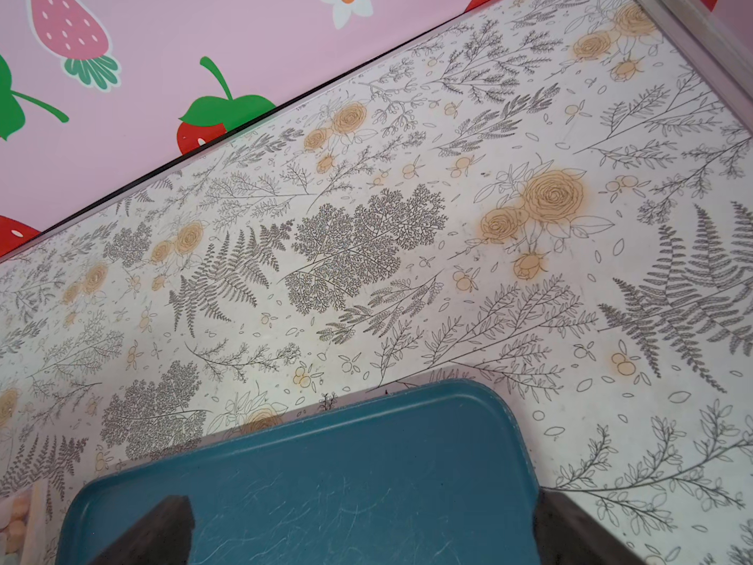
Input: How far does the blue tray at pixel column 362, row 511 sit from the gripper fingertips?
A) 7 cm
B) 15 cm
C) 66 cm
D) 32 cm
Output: B
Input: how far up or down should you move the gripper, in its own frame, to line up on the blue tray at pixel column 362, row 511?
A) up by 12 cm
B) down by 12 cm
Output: B
